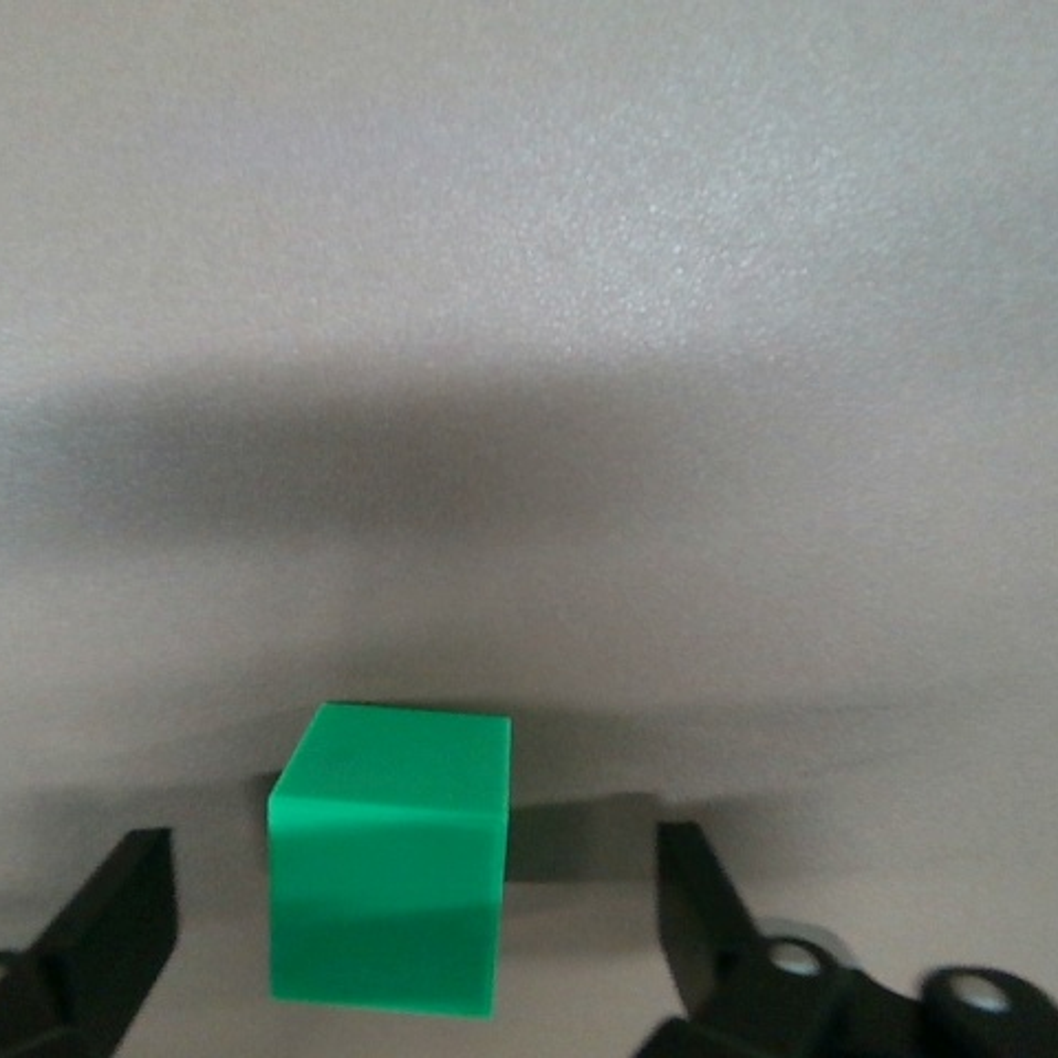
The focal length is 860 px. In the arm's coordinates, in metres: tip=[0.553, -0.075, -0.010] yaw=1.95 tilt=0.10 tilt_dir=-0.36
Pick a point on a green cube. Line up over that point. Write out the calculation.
Green cube: pixel (386, 814)
Spot straight below the gripper: (416, 842)
Offset right in the picture ~ 0.000 m
Offset up in the picture ~ 0.025 m
Picture right, in the arm's axes = (cos(yaw), sin(yaw)) = (cos(1.95), sin(1.95)) = (-0.370, 0.929)
Picture up, in the arm's axes = (-sin(yaw), cos(yaw)) = (-0.929, -0.370)
Move = offset right * picture right + offset up * picture up = 0.000 * (-0.370, 0.929) + 0.025 * (-0.929, -0.370) = (-0.023, -0.009) m
Target = tip + move = (0.553, -0.075) + (-0.023, -0.009) = (0.530, -0.084) m
Distance to move = sqrt((-0.023)**2 + (-0.009)**2) = 0.025 m
Already lined up (within 0.02 m)? 0.025 >= 0.02, so no
